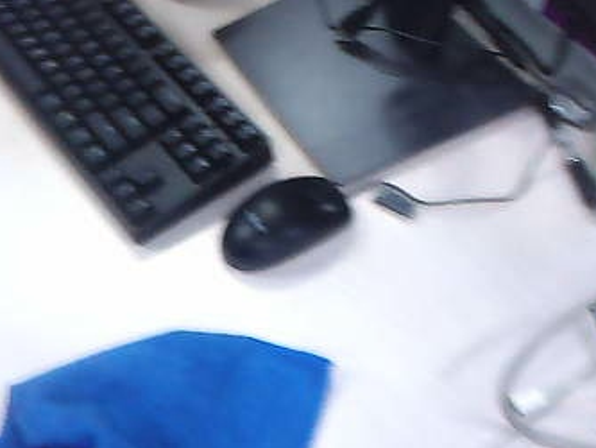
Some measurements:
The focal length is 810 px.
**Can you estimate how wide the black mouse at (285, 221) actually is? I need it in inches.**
Roughly 2.4 inches.

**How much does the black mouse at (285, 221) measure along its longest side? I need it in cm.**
Roughly 11.0 centimeters.

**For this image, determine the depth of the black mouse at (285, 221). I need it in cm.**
Roughly 62.7 centimeters.

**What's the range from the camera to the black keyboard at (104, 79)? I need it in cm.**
Roughly 70.6 centimeters.

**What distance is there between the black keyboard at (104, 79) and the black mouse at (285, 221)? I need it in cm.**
Roughly 21.3 centimeters.

